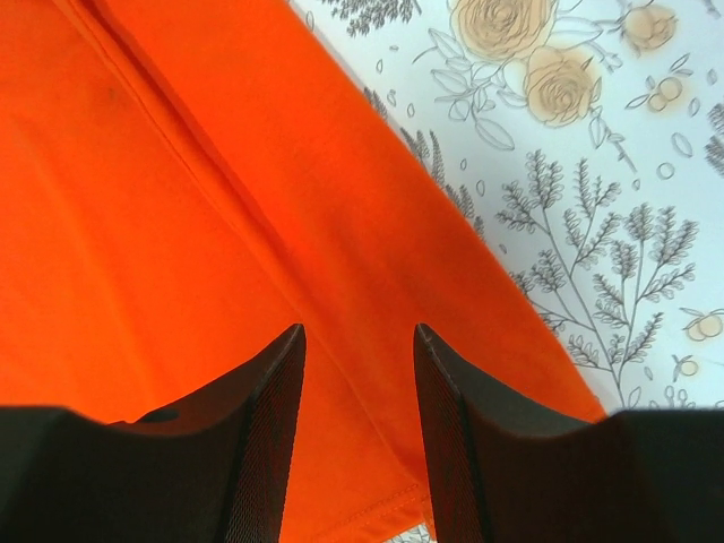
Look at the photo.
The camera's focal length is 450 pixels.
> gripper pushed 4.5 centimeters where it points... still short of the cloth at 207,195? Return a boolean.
true
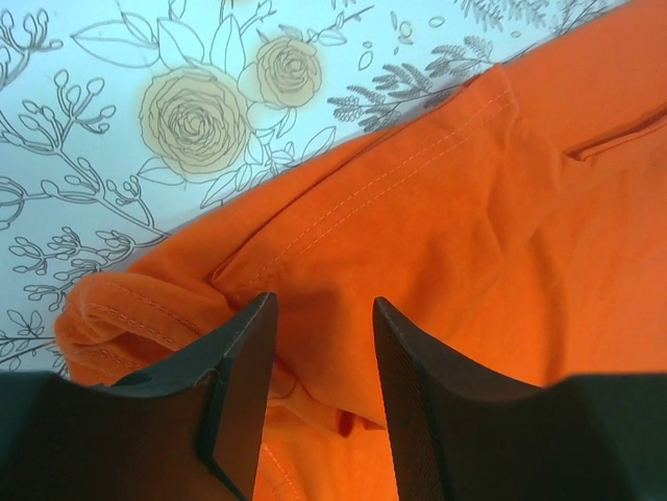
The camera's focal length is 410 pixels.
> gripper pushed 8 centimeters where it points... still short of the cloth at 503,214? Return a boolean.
false
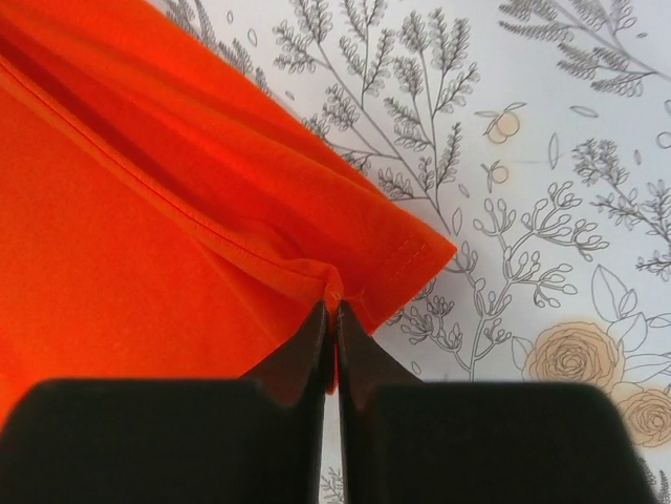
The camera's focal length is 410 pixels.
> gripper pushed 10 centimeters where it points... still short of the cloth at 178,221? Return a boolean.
false
